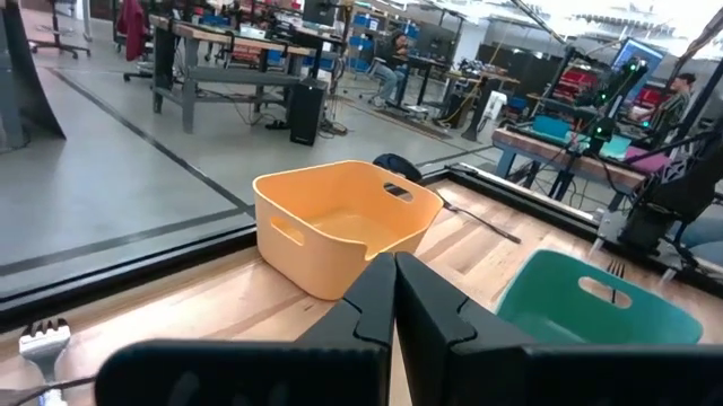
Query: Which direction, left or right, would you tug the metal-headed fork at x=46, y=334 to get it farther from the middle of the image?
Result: left
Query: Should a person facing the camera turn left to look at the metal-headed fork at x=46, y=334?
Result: no
